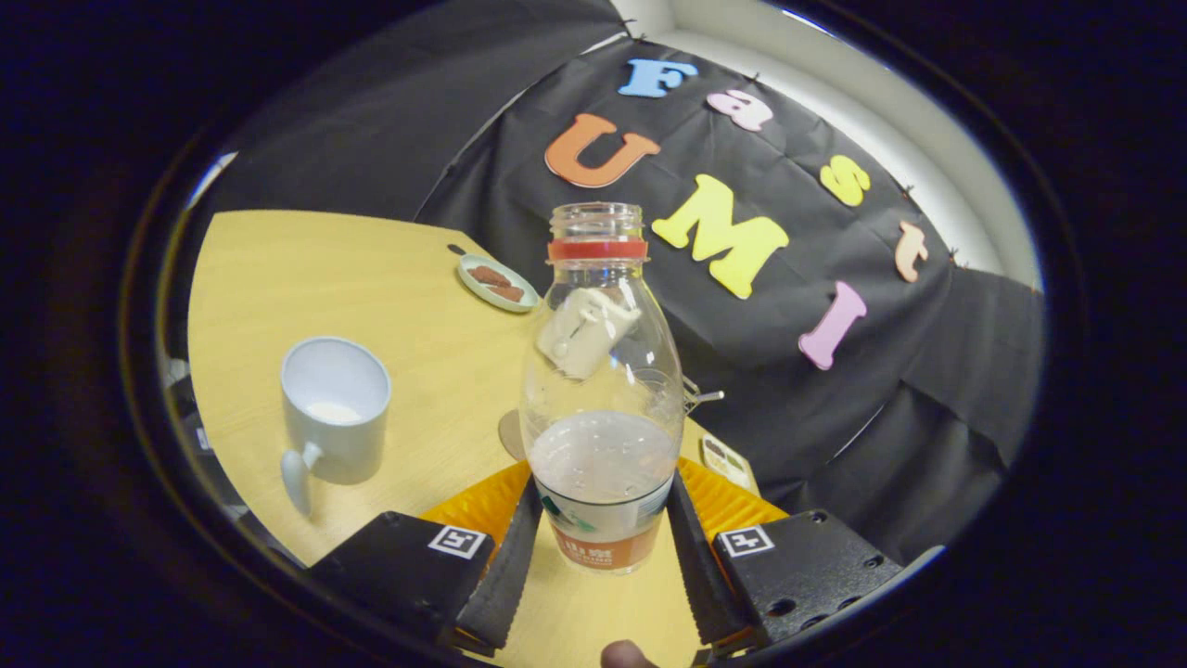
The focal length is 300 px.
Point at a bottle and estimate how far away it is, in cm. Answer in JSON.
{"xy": [604, 378], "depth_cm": 9.0}
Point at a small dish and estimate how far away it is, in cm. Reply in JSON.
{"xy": [471, 261], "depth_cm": 63.9}
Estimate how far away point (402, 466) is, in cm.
19.7
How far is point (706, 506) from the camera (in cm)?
9.3
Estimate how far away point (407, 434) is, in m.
0.230
